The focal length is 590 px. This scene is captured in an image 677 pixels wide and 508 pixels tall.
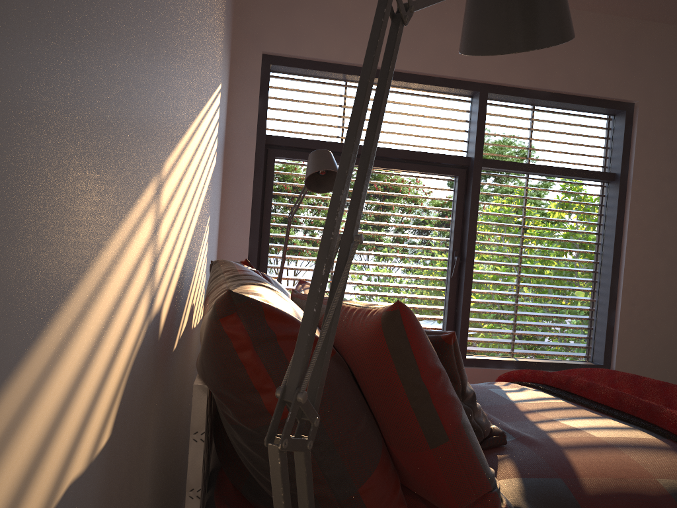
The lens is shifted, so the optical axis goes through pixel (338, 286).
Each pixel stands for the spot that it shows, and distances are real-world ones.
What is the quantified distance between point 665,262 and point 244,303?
4030mm

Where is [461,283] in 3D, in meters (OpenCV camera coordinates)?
(0.86, -0.02, 4.06)

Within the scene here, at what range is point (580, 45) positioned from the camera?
13.2ft

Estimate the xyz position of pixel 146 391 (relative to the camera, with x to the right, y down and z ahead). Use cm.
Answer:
(-36, 20, 110)

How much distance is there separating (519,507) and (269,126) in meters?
3.07

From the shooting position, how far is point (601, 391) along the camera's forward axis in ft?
7.52

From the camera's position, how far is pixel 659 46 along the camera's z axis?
13.5 ft

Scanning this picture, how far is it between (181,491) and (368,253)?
2283 millimetres

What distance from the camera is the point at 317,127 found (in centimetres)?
393

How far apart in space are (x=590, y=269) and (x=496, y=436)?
2.94 m

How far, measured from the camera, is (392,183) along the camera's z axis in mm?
4035

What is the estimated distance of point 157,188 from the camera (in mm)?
1057

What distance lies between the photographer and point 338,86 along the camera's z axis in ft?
13.0

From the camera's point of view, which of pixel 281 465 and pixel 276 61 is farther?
pixel 276 61

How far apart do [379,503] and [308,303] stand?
2.99ft

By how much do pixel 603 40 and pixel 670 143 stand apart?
87 cm

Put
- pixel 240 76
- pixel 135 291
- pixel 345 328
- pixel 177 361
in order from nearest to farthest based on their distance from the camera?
pixel 135 291, pixel 345 328, pixel 177 361, pixel 240 76

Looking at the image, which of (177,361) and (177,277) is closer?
(177,277)

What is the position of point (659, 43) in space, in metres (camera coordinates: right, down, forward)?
(2.26, -1.71, 4.12)

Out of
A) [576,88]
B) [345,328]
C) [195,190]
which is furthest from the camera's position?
[576,88]

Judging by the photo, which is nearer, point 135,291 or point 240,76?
point 135,291

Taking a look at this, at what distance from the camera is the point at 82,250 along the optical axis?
60cm

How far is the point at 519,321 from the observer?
13.9 feet
